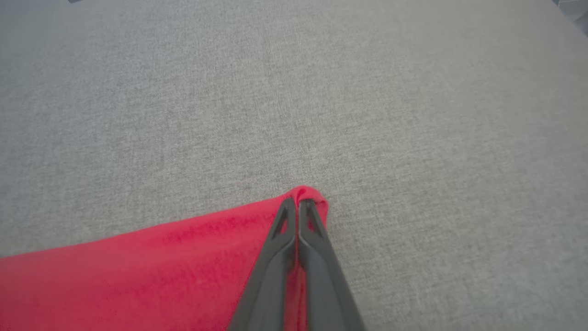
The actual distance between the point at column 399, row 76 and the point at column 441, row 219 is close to 0.083 m.
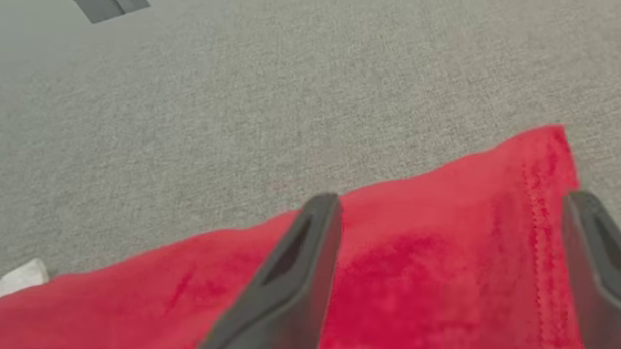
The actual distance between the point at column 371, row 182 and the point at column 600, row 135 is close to 0.082 m.
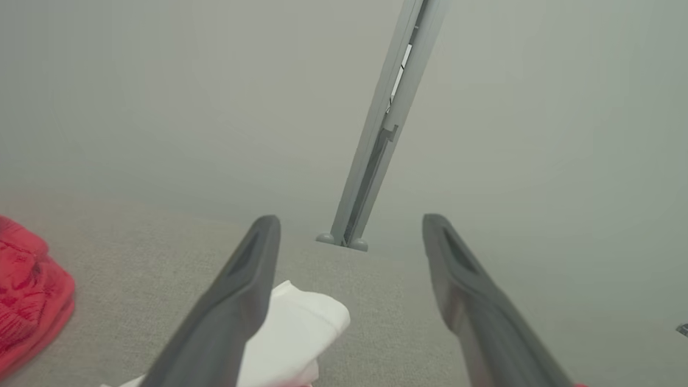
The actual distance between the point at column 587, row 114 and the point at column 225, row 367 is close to 0.846 m.
